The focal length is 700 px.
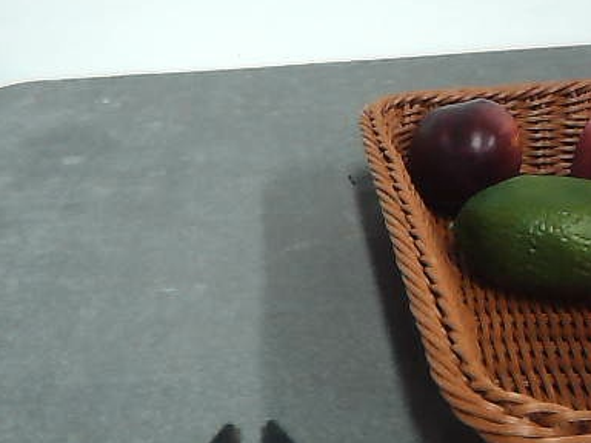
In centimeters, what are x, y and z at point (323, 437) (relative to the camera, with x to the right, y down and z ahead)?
(1.1, 8.6, 27.4)

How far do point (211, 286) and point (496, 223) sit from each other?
14.9cm

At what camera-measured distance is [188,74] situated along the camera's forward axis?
721mm

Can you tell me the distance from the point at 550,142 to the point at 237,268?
0.21 meters

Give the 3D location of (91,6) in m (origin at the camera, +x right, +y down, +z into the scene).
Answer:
(-0.197, -0.207, 0.685)

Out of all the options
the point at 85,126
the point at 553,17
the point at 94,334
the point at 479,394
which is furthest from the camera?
the point at 553,17

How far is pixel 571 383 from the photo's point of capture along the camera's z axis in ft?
0.92

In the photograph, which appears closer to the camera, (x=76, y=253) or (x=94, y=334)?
(x=94, y=334)

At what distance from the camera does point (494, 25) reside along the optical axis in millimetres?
723

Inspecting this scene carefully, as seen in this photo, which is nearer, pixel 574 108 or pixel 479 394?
pixel 479 394

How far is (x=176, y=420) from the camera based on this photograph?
28.4 cm

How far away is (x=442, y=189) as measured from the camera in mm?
392

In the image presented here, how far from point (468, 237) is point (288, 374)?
0.11 metres

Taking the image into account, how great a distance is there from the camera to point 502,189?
328 millimetres

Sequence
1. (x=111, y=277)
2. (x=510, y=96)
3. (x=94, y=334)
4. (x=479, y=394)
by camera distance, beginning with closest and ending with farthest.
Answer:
(x=479, y=394) → (x=94, y=334) → (x=111, y=277) → (x=510, y=96)

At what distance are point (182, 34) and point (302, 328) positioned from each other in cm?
45.1

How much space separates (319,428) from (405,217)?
0.326ft

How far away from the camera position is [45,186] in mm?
489

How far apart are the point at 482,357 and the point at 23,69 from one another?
582 mm

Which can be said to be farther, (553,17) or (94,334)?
(553,17)

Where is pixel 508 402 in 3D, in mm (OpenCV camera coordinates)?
(61, 52, 202)

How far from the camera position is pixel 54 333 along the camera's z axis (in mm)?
339

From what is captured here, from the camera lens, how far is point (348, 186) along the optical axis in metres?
0.47
